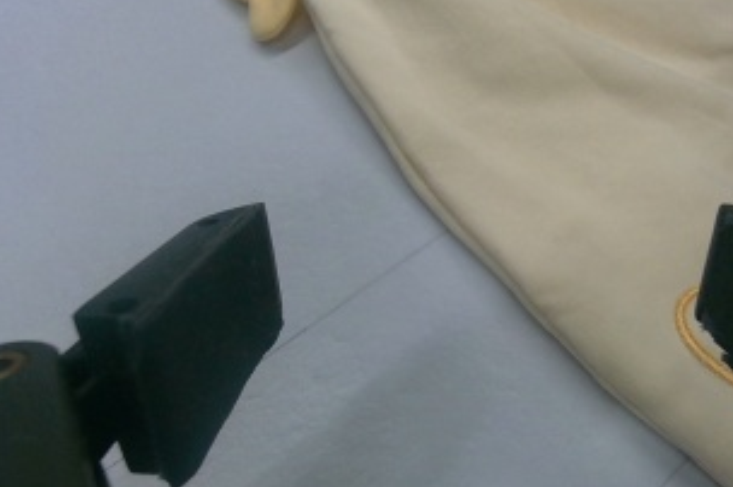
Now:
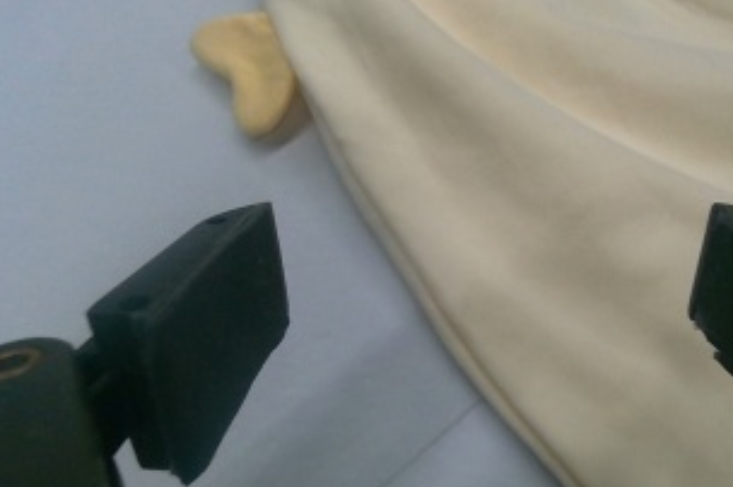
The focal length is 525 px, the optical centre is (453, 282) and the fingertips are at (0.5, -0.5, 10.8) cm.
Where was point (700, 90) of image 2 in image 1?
out of view
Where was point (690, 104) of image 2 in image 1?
[626, 10]
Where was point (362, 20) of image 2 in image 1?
out of view
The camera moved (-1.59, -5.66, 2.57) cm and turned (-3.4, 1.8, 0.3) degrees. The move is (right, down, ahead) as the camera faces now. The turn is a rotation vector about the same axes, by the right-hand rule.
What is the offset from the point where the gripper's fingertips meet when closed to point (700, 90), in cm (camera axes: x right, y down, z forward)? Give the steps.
Same point in image 1: out of view, so can't triangulate
Depth by eye ≈ 16.1 cm
Right of the camera = (x - centre x) * depth / focal length = (700 - 453) * 16.1 / 525 = 7.6 cm
Down from the camera = (y - centre y) * depth / focal length = (90 - 282) * 16.1 / 525 = -5.9 cm
Offset = (right, down, depth) - fingertips = (7.6, -5.9, 16.1) - (0.5, -0.5, 10.8) = (7.1, -5.4, 5.3) cm
Between the fingers? no
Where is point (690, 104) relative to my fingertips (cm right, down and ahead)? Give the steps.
Same point in image 1: (626, 10)
Lens distortion: small
With the camera's turn undone = (626, 10) rotated by (3.4, -1.8, -0.3) degrees = (612, -29)
Shift in y = -29 - 104 = -133 px
Pixels from centre = -29 - 282 = -311 px
Depth = (focal length * move down - pixels from centre * move ahead) / shift = (525 * (-5.66) - (-311) * 2.57) / (-133) = (-2971.5 - (-799.27)) / (-133) = -2172.23 / (-133) = 16.3 cm
Right of the camera = (x - centre x) * depth / focal length = (690 - 453) * 16.3 / 525 = 7.4 cm
Down from the camera = (y - centre y) * depth / focal length = (104 - 282) * 16.3 / 525 = -5.5 cm
Offset = (right, down, depth) - fingertips = (7.4, -5.5, 16.3) - (0.5, -0.5, 10.8) = (6.9, -5.0, 5.5) cm
Between the fingers? no
